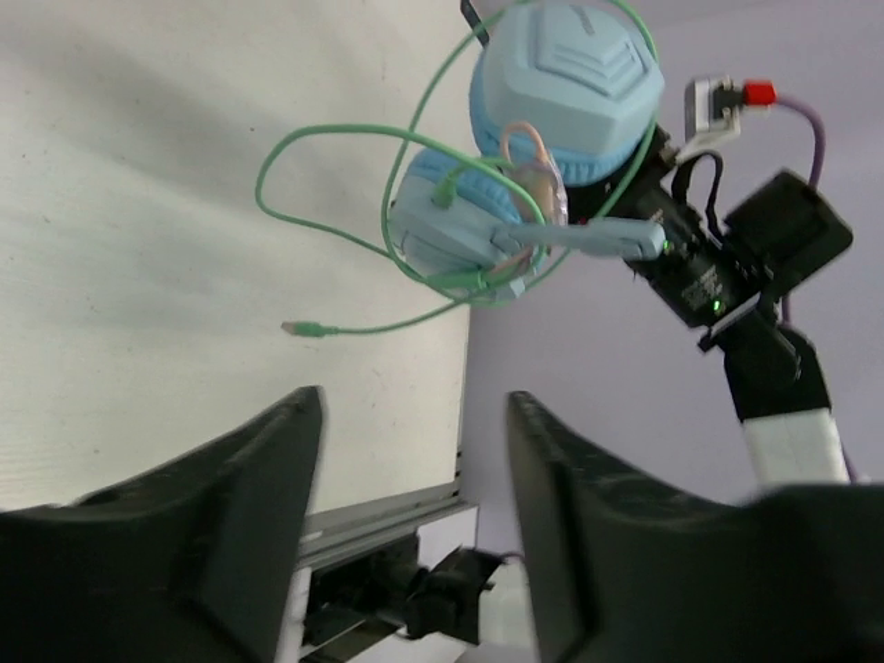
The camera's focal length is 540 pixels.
Would reaching the padded earcup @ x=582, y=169 require the gripper fingertips to move farther than 300 mm in a straight line?
[a] Yes
[b] No
b
To line up with the headphones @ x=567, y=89, should the gripper sidestep left or right?
[a] right
[b] left
a
